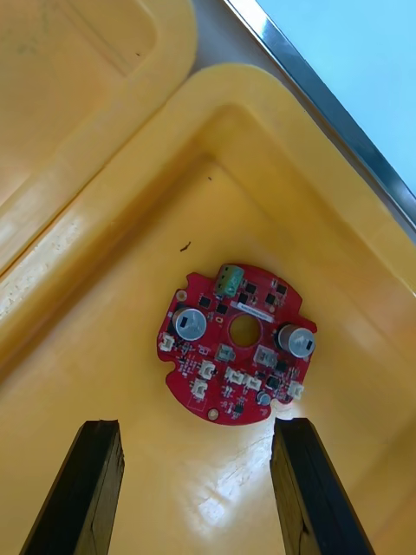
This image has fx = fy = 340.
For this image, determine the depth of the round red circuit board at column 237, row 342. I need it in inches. About 7.8 inches.
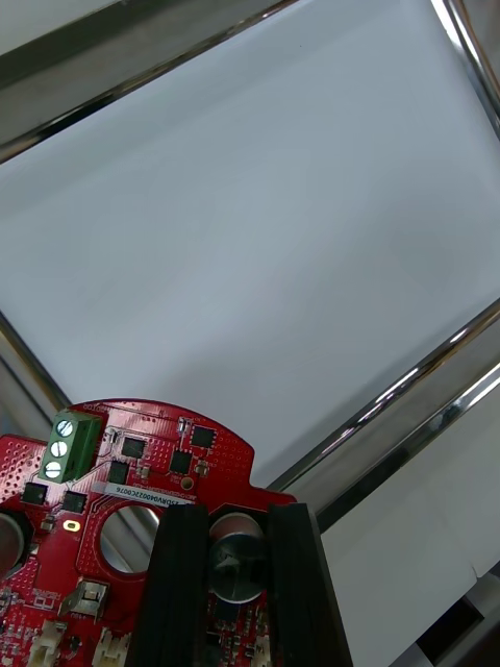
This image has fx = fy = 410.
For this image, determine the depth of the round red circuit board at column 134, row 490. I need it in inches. About 4.4 inches.
